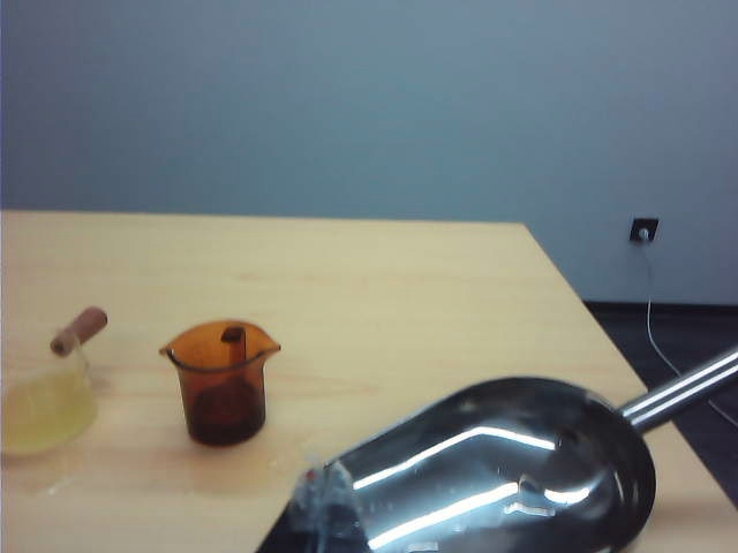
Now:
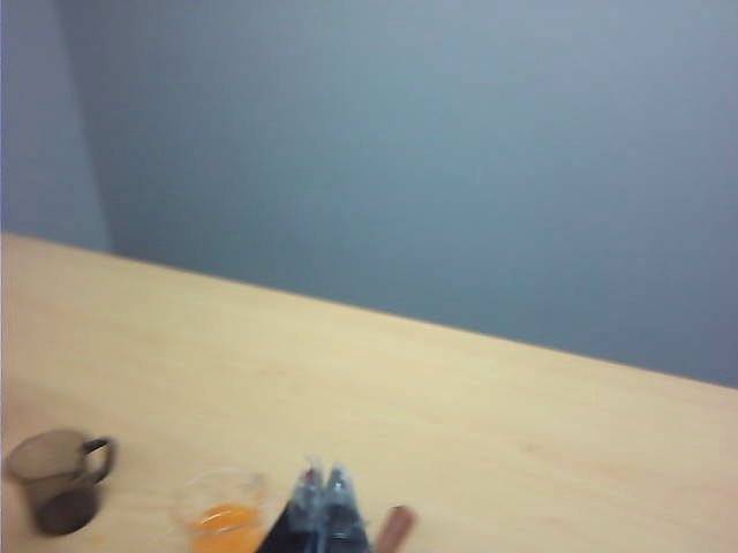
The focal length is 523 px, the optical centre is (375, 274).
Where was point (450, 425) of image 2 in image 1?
[173, 272]
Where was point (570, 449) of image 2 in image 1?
[284, 269]
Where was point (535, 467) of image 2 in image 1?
[251, 283]
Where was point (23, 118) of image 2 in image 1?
out of view
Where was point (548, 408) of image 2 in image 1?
[269, 249]
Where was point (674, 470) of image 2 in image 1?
[367, 267]
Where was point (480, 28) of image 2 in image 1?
out of view
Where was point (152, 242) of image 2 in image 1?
out of view
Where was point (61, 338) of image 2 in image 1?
out of view
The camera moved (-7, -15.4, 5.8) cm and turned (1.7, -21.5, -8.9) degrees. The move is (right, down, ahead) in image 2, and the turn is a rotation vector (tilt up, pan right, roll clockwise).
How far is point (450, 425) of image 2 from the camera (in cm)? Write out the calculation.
In image 1: (173, 272)
Lens distortion: small
Corrected for the turn = (173, 272) rotated by (-1.7, 21.5, 8.9) degrees = (379, 273)
Disparity in y = 273 - 425 = -152 px
Pixels from centre = 273 - 274 = -1 px
Depth = (focal length · move down - pixels from centre · move ahead) / disparity = (523 · (-15.4) - (-1) · 5.8) / (-152) = (-8054.2 - (-5.8)) / (-152) = -8048.4 / (-152) = 52.9 cm
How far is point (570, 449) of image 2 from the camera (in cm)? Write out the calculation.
In image 1: (284, 269)
Lens distortion: small
Corrected for the turn = (284, 269) rotated by (-1.7, 21.5, 8.9) degrees = (483, 286)
Disparity in y = 286 - 449 = -163 px
Pixels from centre = 286 - 274 = 12 px
Depth = (focal length · move down - pixels from centre · move ahead) / disparity = (523 · (-15.4) - 12 · 5.8) / (-163) = (-8054.2 - 69.6) / (-163) = -8123.8 / (-163) = 49.8 cm
